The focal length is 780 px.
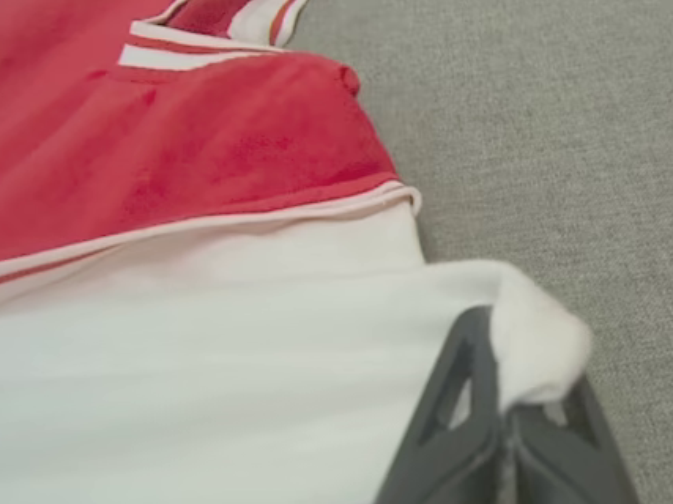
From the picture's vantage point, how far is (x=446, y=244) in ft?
0.647

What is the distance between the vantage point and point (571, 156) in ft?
0.692

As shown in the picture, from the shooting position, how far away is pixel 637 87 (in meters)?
0.228

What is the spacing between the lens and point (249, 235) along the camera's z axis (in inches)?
7.92

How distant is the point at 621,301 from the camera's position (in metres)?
0.170

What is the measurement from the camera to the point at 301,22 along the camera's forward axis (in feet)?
1.049

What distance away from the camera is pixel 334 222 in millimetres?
202

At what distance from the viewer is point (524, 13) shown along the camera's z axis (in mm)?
282

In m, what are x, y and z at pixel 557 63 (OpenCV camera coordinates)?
(0.071, -0.062, 0.249)

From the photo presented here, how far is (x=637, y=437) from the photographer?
0.478 feet
